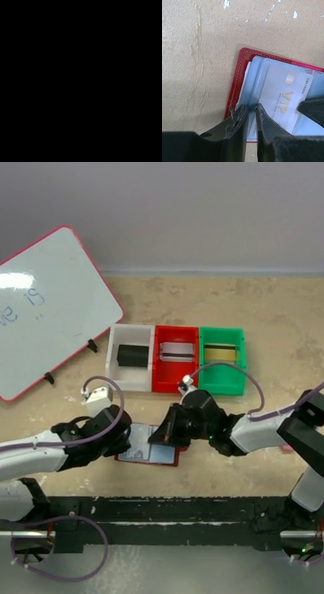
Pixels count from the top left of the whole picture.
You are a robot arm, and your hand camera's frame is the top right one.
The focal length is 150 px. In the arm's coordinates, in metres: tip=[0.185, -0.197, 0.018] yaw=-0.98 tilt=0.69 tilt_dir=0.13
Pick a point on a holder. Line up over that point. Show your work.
Holder: at (235, 87)
Spot straight below the gripper: (248, 103)
Gap right in the picture ≈ -0.014 m
Gap up in the picture ≈ 0.019 m
Picture right, in the arm's axes = (cos(yaw), sin(yaw)) = (cos(-0.98), sin(-0.98)) = (0.557, -0.830)
Picture up, in the arm's axes = (-sin(yaw), cos(yaw)) = (0.830, 0.557)
Move = gap right · picture right + gap up · picture up = -0.014 · (0.557, -0.830) + 0.019 · (0.830, 0.557) = (0.008, 0.022) m
Goal = tip + move = (0.185, -0.197) + (0.008, 0.022) = (0.193, -0.175) m
Distance to move = √(0.008² + 0.022²) = 0.023 m
Already lined up (within 0.02 m)? 0.023 ≥ 0.02, so no
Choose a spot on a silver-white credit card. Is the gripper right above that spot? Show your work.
Silver-white credit card: at (283, 91)
Spot straight below the gripper: (248, 103)
Gap right in the picture ≈ 0.037 m
Gap up in the picture ≈ 0.012 m
Picture right, in the arm's axes = (cos(yaw), sin(yaw)) = (cos(-0.98), sin(-0.98)) = (0.557, -0.830)
Picture up, in the arm's axes = (-sin(yaw), cos(yaw)) = (0.830, 0.557)
Move = gap right · picture right + gap up · picture up = 0.037 · (0.557, -0.830) + 0.012 · (0.830, 0.557) = (0.031, -0.024) m
Goal = tip + move = (0.185, -0.197) + (0.031, -0.024) = (0.216, -0.221) m
Distance to move = √(0.031² + (-0.024)²) = 0.039 m
Lined up (within 0.02 m)? 0.039 ≥ 0.02, so no
